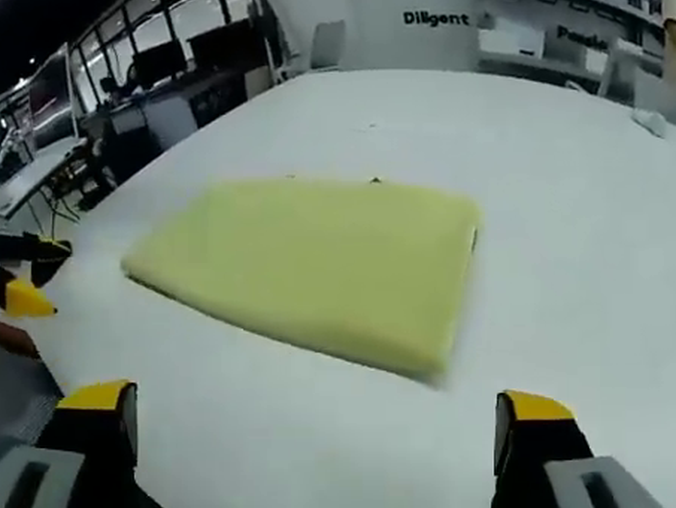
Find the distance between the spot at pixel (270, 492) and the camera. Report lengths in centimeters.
14.8 cm
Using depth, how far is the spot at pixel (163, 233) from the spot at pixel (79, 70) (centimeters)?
671.7 cm
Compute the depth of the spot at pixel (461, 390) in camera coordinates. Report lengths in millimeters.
184 mm
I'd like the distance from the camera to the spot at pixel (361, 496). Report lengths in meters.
0.143 m
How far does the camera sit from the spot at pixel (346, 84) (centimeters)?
84.3 cm
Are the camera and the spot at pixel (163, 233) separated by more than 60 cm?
No
